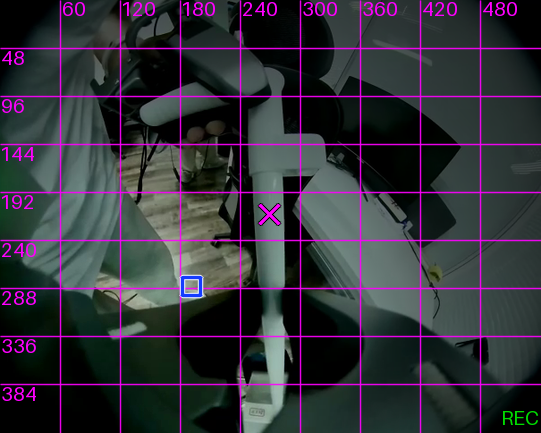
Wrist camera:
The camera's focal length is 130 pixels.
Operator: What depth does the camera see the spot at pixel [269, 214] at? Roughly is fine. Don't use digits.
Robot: eighty-eight millimetres
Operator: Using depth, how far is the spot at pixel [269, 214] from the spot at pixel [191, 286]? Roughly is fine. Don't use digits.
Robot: nine hundred thirty-six millimetres
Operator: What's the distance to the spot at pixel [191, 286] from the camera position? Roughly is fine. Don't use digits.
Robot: seven hundred thirty-eight millimetres
